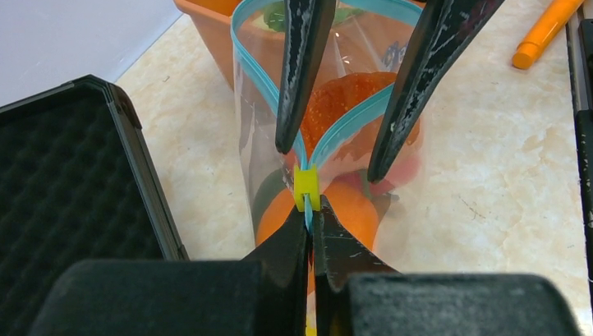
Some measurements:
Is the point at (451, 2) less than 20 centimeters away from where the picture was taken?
Yes.
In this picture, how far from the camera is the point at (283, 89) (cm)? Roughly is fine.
The point at (283, 89) has a depth from the camera of 11 centimeters.
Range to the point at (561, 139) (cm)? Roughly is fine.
Seen from the camera, the point at (561, 139) lies at a depth of 37 centimeters.
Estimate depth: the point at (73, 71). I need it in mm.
The point at (73, 71) sits 612 millimeters from the camera.
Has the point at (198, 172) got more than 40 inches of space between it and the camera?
No.
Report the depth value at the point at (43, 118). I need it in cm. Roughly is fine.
The point at (43, 118) has a depth from the camera of 31 centimeters.
